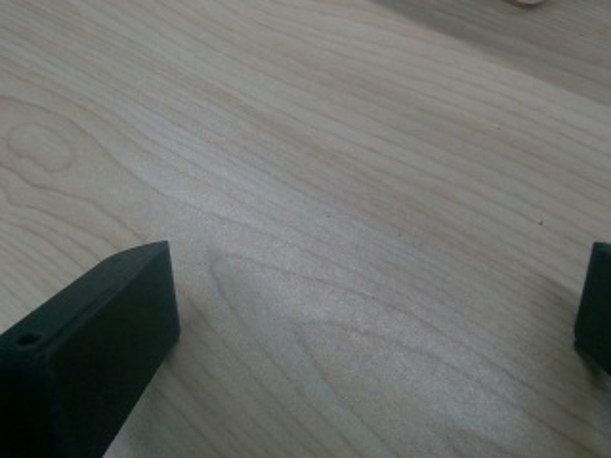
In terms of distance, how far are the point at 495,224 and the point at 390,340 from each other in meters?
0.042

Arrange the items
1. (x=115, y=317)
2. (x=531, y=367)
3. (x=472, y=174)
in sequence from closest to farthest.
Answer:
(x=115, y=317) < (x=531, y=367) < (x=472, y=174)

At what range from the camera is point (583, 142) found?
0.378 feet

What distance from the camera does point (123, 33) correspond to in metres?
0.151

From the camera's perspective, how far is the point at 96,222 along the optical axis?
11.7 cm

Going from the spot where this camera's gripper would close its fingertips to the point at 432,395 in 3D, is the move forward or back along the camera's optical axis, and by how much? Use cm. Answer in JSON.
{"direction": "back", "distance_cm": 2.2}

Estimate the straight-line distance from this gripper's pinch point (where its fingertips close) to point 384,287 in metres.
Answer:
0.013

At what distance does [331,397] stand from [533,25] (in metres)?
0.139

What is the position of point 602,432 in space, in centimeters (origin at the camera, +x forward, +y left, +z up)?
(8.3, -6.3, -4.4)

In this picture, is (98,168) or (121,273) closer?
(121,273)

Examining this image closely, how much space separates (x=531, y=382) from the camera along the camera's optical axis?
0.089 m

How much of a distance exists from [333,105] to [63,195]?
8.2 centimetres

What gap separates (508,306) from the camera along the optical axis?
0.317 ft

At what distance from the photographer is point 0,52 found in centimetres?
15.1

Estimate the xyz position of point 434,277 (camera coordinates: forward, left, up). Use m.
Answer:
(0.102, -0.032, -0.012)

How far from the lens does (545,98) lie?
12.4cm

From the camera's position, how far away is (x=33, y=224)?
0.118m

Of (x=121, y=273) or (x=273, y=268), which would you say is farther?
(x=273, y=268)

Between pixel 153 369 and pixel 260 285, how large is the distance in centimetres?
3.3

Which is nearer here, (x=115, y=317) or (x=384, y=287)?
(x=115, y=317)

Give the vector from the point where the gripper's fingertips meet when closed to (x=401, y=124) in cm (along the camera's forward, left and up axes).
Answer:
(1.2, -1.1, 3.8)

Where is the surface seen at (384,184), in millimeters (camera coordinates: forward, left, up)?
(115, -22, 13)

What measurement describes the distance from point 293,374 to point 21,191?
0.093 meters

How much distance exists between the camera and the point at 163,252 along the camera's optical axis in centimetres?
8.2

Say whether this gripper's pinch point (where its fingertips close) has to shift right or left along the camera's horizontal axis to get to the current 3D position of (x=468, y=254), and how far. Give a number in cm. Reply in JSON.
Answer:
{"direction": "right", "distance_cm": 2.4}

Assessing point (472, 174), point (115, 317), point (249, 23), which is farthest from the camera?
point (249, 23)
